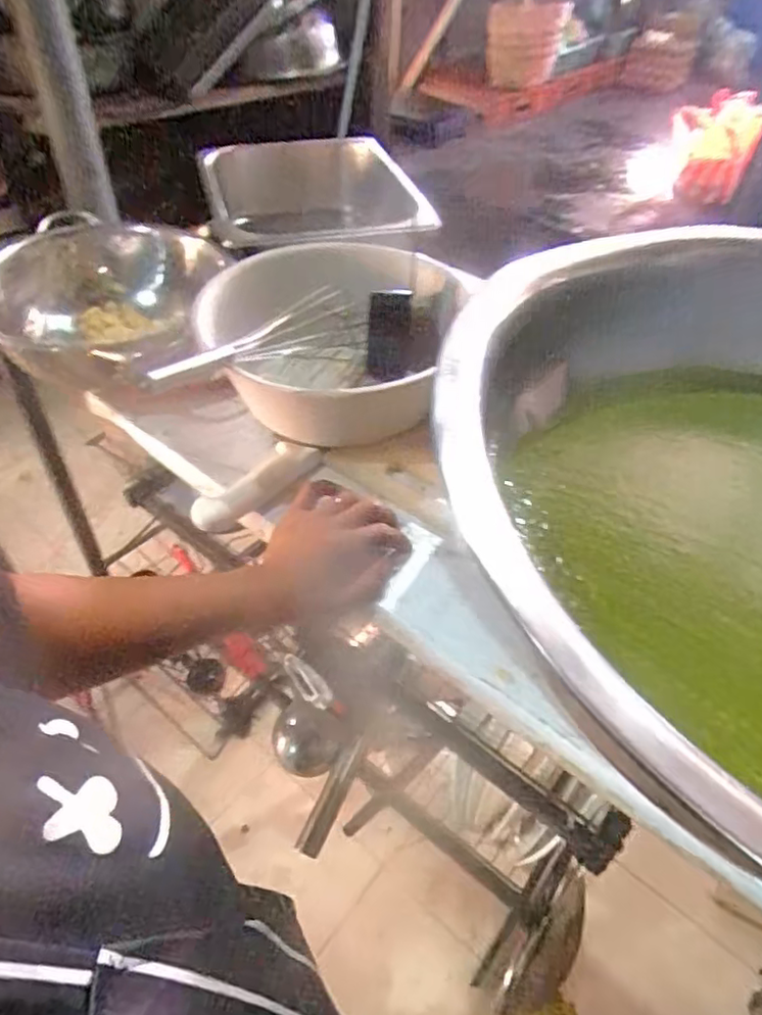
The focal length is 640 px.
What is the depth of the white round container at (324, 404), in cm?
72.0
